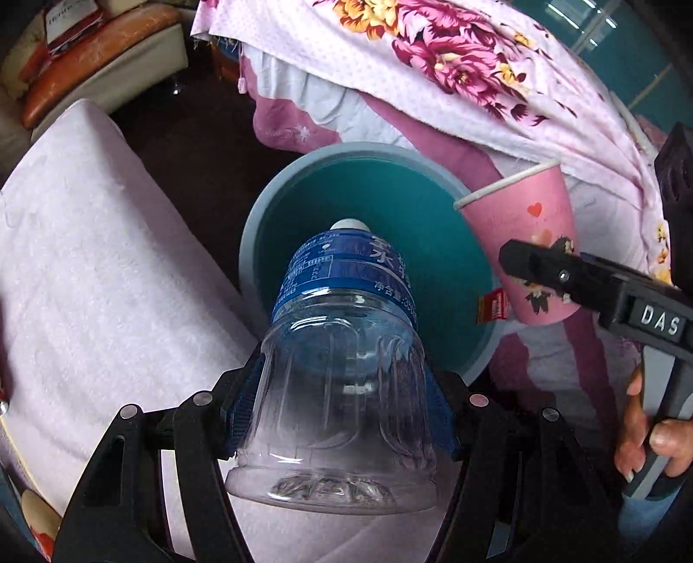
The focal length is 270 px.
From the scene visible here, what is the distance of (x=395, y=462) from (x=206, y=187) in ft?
2.77

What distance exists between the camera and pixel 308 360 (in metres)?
0.08

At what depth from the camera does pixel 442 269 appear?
30.7cm

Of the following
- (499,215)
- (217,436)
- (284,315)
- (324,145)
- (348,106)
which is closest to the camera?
(217,436)

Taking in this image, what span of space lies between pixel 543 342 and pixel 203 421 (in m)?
0.48

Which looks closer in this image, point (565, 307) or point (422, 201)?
point (565, 307)

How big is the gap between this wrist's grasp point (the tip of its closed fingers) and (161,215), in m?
0.15

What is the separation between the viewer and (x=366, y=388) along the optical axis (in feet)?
0.25

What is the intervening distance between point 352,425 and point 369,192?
262 mm

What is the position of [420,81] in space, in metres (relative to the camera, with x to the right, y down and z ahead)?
(0.087, -0.215, 0.216)

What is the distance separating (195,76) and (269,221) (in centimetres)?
116.6

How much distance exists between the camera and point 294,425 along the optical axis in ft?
0.23

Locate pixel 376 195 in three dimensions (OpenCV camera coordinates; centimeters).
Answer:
(4.2, -9.9, 29.2)

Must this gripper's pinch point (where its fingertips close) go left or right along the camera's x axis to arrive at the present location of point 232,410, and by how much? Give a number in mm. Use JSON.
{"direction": "left", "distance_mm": 32}

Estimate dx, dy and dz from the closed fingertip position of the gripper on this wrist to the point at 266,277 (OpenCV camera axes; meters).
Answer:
(-0.056, -0.039, 0.071)

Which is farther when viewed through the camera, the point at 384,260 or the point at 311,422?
the point at 384,260

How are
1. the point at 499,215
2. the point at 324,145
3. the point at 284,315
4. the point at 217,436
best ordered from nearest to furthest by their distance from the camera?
1. the point at 217,436
2. the point at 284,315
3. the point at 499,215
4. the point at 324,145

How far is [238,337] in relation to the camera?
0.406 ft

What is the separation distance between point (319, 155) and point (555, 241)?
19.6 centimetres

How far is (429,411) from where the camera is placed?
0.08m

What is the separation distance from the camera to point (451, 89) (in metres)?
0.20

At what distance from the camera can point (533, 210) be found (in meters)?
0.11

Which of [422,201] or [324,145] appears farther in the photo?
[324,145]

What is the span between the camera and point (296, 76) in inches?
13.46

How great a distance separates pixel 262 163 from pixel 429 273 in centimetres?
65.3

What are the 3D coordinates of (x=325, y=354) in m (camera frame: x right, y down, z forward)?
(-0.004, 0.023, 0.082)

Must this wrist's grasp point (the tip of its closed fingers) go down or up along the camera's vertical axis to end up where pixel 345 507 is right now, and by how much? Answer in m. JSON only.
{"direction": "down", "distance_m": 0.025}
